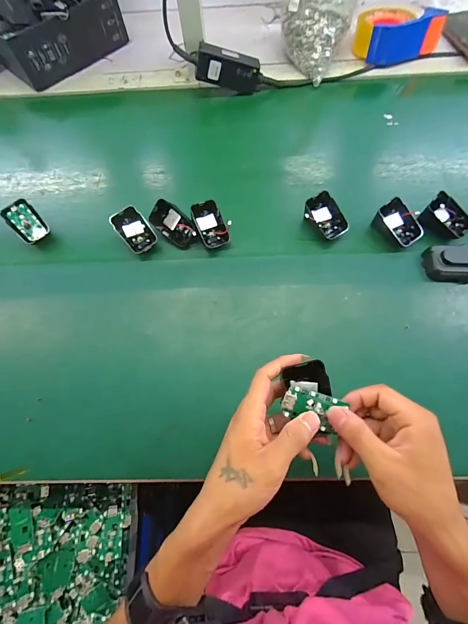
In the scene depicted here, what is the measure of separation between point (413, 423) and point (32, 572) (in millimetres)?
528

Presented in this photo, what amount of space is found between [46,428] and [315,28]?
79.6cm

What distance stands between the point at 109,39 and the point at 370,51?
543 millimetres

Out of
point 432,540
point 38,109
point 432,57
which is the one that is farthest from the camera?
point 38,109

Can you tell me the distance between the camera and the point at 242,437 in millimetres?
259

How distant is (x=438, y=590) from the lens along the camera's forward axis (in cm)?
26.6

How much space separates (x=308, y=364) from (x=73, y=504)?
41.3cm

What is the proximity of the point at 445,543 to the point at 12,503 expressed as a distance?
1.769ft

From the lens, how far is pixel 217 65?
560 millimetres

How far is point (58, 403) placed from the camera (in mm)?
412

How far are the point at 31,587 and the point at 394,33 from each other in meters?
1.083

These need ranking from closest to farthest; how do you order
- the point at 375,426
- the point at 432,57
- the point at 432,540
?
the point at 432,540 < the point at 375,426 < the point at 432,57

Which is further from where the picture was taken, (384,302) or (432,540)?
(384,302)

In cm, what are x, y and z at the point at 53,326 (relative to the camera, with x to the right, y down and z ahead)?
(-26.0, 2.1, 44.7)

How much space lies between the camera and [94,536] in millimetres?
437

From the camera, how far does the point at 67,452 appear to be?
400mm

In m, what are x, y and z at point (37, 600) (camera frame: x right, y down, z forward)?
(-0.263, 0.386, 0.415)

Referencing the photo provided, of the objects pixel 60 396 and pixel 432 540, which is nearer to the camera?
pixel 432 540

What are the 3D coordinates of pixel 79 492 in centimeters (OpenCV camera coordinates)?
(-23.0, 26.8, 46.0)

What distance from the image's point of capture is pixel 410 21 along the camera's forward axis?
1.890ft

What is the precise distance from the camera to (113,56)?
67.2 centimetres

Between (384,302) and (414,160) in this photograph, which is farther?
(414,160)

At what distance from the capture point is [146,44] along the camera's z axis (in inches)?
26.51
